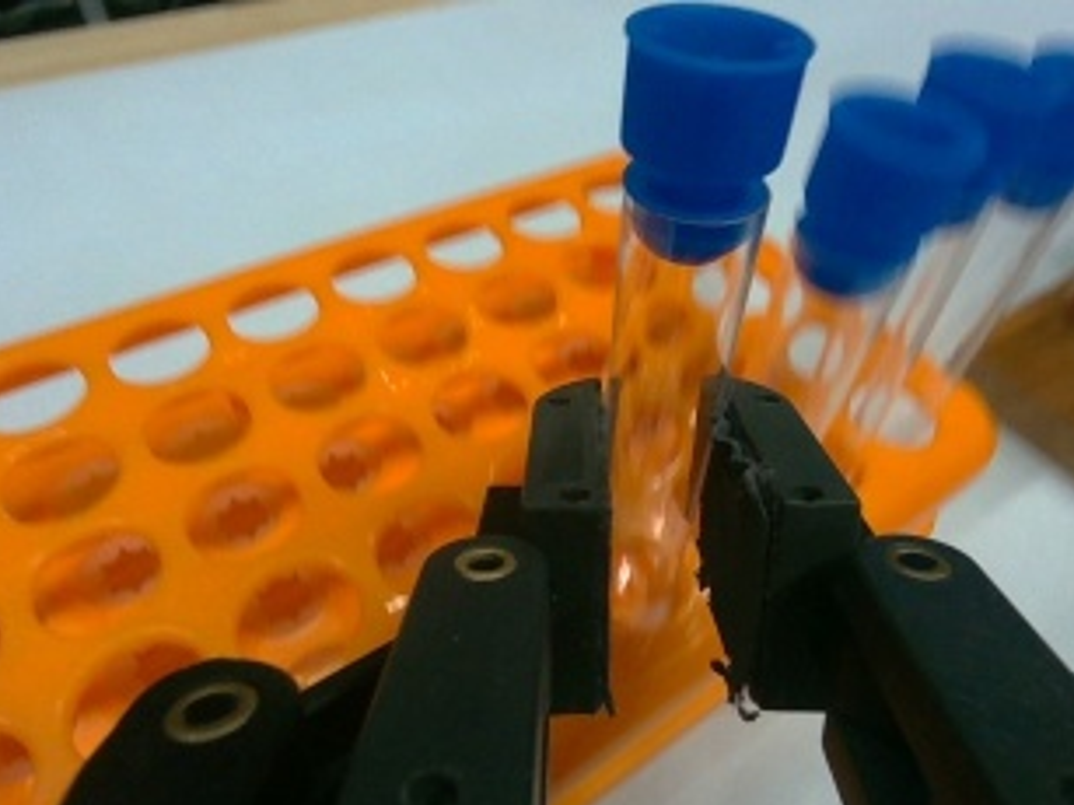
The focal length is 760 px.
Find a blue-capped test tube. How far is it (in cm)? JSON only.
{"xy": [715, 166], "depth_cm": 5.5}
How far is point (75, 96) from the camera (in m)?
0.301
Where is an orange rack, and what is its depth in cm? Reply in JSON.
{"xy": [159, 491], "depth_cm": 12.7}
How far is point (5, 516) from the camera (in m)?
0.122
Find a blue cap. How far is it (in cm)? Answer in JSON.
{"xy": [690, 110], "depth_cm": 5.3}
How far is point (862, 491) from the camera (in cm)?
13.6
